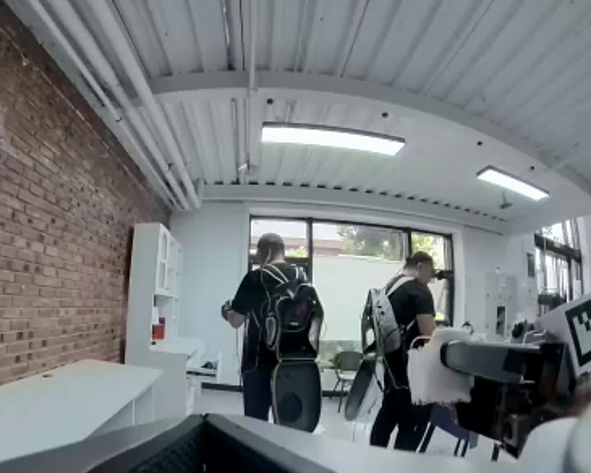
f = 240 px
What is the depth value of the spot at pixel <23, 318>?
2.0 ft
Does this frame include the desk? Return a boolean.
True
please estimate depth for the spot at pixel <162, 191>
8.9 ft
